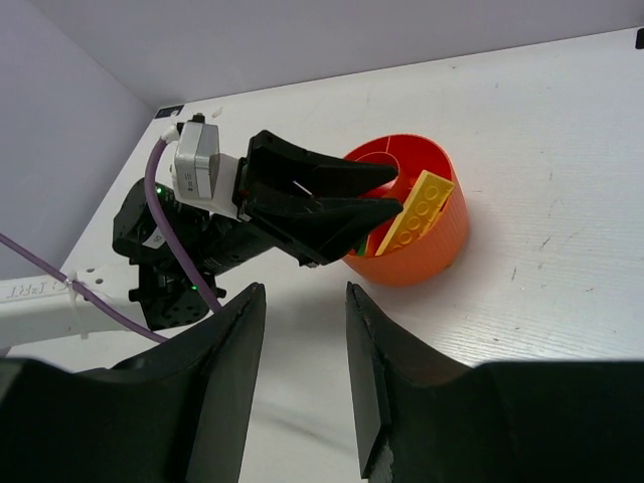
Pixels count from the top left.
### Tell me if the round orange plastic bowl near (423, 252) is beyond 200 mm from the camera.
Yes.

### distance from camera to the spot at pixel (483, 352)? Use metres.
It's about 0.367 m away.

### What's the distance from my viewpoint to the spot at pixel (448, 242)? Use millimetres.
Maybe 381 mm.

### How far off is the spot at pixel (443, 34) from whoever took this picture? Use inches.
It's roughly 21.8 in from the lens.

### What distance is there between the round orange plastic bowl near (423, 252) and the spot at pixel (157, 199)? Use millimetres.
Estimated: 234 mm.

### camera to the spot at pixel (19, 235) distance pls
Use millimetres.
The depth is 846 mm.

